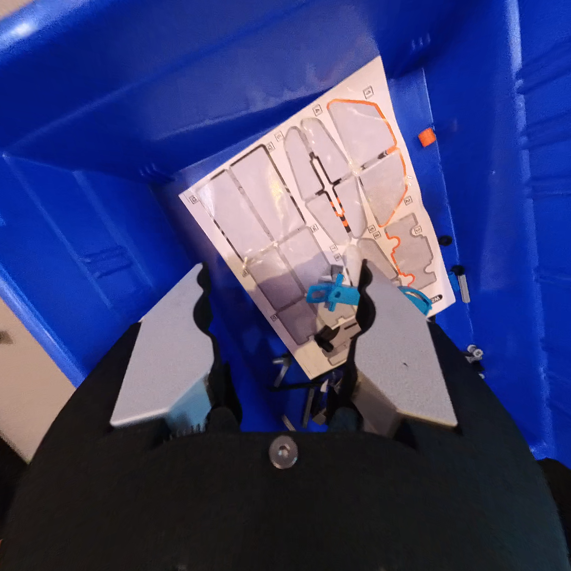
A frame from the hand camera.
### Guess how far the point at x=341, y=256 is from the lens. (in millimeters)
Roughly 168 millimeters.

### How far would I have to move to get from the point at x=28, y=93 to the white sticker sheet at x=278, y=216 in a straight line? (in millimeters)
Roughly 111 millimeters.

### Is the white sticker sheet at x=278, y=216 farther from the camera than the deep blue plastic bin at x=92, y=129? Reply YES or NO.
YES.

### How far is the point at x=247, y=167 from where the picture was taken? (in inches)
Roughly 5.7 inches.

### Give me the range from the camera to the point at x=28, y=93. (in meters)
Roughly 0.067 meters.

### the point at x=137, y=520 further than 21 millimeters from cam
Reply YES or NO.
YES.

